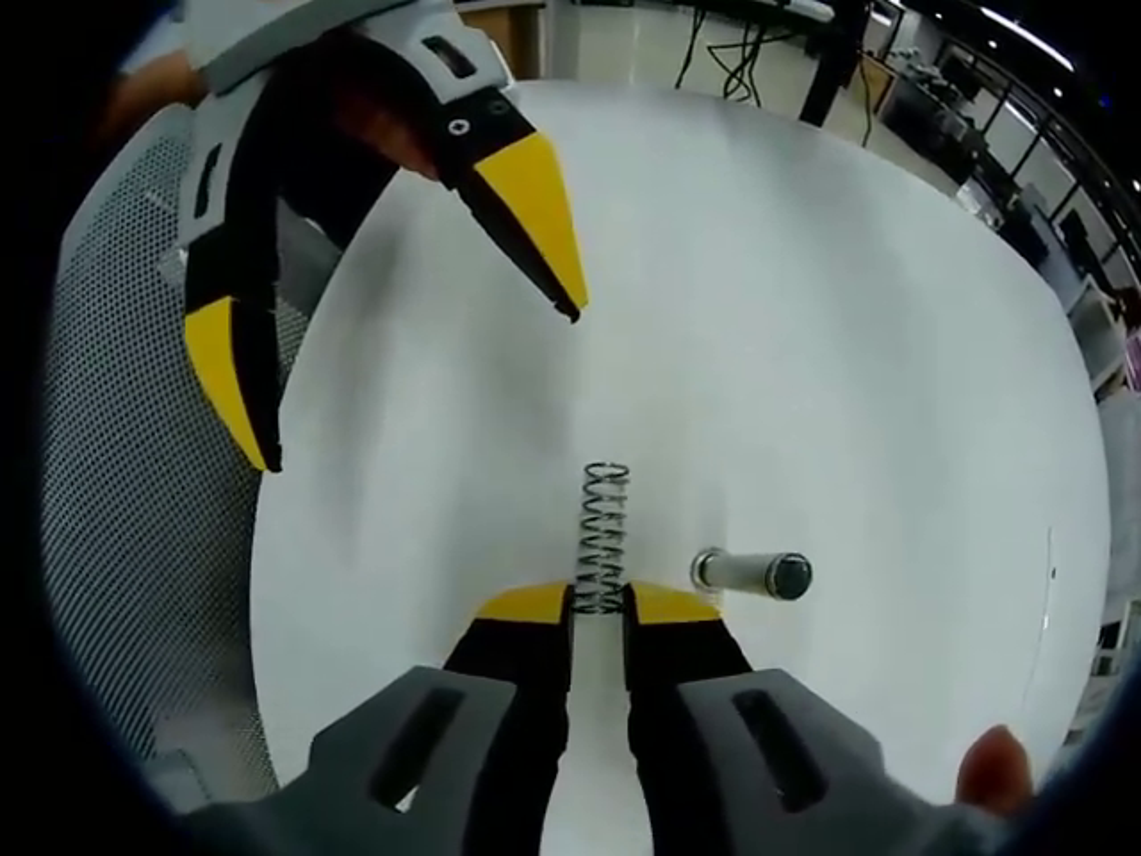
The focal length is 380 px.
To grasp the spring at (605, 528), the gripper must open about 0.6 in.
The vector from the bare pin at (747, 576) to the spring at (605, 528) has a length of 2.2 in.
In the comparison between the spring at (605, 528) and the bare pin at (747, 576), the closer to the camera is the bare pin.
